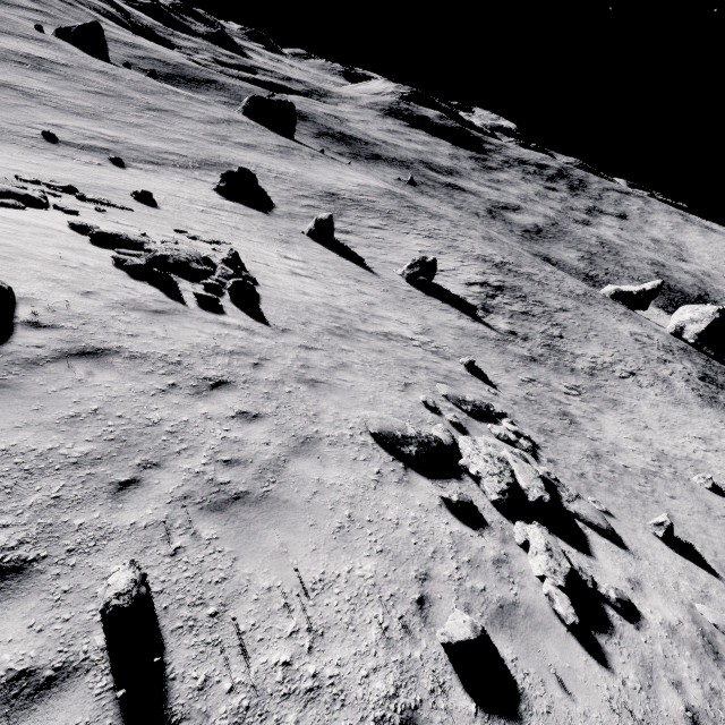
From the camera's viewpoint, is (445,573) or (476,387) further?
(476,387)

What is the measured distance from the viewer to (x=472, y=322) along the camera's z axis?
24641 millimetres

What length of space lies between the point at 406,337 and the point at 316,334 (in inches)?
229

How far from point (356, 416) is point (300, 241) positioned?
21520 mm

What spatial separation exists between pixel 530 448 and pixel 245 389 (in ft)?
28.4

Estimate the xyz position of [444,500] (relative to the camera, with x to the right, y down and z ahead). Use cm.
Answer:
(154, 258, 679)

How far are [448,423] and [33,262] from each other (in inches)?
435

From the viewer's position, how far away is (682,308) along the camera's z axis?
4834 centimetres

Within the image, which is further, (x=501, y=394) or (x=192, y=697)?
(x=501, y=394)

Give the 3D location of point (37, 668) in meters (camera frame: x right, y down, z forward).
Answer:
(-2.67, 2.52, 2.98)

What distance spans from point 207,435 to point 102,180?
1144 inches

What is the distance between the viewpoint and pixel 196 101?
2852 inches

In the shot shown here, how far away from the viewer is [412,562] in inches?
208

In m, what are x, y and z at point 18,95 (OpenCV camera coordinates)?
(-38.23, -29.67, 40.31)

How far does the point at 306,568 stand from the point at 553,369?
2170 centimetres

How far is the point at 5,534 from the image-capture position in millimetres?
3662

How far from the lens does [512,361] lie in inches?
808

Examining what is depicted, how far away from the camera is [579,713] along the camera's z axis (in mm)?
4383

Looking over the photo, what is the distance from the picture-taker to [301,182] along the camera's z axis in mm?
45688

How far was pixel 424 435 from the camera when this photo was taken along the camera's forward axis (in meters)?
8.23

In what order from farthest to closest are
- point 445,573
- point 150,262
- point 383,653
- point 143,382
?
1. point 150,262
2. point 143,382
3. point 445,573
4. point 383,653

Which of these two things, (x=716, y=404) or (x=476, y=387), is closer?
(x=476, y=387)

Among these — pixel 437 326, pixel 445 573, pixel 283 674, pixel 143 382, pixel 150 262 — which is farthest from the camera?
pixel 437 326
